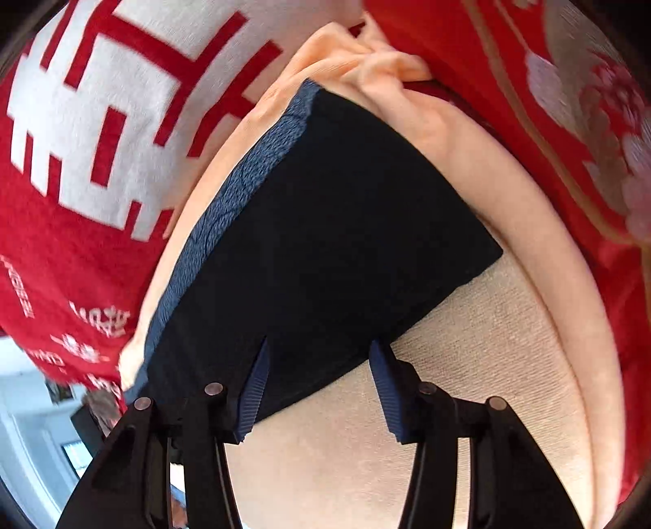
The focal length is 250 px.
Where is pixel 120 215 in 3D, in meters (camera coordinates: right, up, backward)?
(-0.208, 0.062, -0.194)

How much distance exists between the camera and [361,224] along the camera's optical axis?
0.12m

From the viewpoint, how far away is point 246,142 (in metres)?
0.18

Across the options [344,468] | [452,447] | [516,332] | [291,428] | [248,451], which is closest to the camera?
[452,447]

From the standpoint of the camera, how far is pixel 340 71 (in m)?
0.12

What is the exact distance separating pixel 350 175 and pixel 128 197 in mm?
214

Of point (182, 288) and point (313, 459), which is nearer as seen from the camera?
point (313, 459)

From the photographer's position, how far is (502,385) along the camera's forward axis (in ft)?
0.29

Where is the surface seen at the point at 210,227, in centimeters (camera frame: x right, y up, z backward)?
(-8.3, 3.6, -17.3)

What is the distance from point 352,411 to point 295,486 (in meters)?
0.13

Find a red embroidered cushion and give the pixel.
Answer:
[570, 122]

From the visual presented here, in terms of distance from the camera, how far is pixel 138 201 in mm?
193

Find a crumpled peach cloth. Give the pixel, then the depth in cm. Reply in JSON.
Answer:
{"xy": [379, 65], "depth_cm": 10.2}

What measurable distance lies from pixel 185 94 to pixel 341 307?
18.5 centimetres

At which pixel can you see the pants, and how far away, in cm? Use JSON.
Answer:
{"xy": [326, 244], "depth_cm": 13.1}

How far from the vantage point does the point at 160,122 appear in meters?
0.14

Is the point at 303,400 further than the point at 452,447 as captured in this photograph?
Yes

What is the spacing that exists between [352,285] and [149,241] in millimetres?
259

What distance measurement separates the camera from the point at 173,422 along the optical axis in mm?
62

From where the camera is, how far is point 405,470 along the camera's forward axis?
0.11 meters
